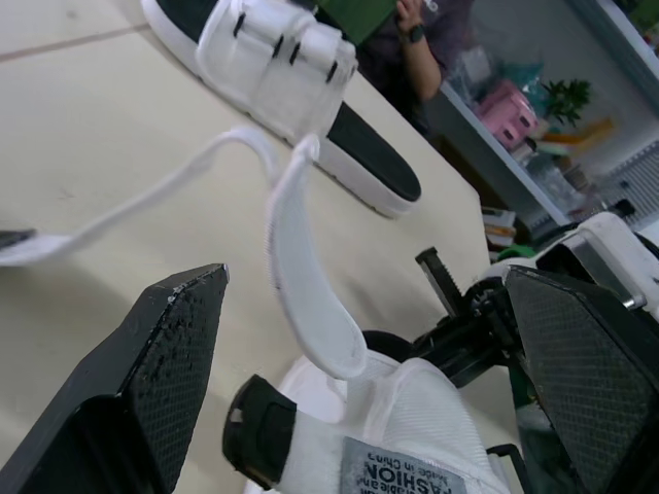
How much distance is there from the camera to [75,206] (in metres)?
0.16

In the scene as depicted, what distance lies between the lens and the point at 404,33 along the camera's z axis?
3.258ft

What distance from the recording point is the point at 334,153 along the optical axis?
0.32 meters

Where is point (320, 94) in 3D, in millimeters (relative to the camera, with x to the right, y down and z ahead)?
(-7, -109, 285)

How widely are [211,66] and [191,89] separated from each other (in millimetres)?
21

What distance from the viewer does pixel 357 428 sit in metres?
0.14

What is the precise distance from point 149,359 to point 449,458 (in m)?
0.13

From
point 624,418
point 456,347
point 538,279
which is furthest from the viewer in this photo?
point 456,347

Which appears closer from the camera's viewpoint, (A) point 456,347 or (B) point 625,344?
(B) point 625,344

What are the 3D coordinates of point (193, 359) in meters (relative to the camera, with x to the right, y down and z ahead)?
(-0.027, 0.022, 0.079)

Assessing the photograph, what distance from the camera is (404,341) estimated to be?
0.742 ft

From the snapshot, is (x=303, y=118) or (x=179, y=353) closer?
(x=179, y=353)

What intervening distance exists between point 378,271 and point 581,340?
228 mm

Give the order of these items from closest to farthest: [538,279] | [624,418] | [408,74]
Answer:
[624,418] → [538,279] → [408,74]

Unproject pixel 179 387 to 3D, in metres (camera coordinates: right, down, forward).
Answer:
(-0.027, 0.025, 0.072)

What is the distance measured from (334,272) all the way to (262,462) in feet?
0.56

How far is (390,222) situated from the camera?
361 mm

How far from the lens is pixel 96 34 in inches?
9.24

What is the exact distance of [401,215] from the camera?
36.0 cm

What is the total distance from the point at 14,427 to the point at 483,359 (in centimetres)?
20.3

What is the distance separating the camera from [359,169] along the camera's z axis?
1.064 feet

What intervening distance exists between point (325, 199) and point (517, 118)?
1363mm

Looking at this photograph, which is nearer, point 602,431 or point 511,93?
point 602,431
